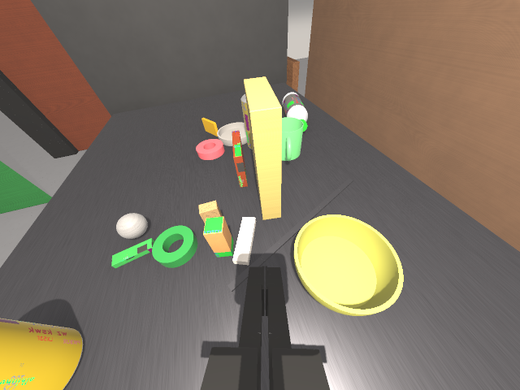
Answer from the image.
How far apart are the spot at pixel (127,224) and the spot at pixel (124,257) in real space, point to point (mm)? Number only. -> 50
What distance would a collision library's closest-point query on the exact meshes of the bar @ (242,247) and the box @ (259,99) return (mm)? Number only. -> 12
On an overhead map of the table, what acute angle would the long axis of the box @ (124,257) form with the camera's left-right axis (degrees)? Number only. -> 28
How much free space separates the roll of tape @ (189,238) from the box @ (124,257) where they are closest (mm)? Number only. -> 6
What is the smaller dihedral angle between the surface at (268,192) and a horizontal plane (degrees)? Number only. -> 90
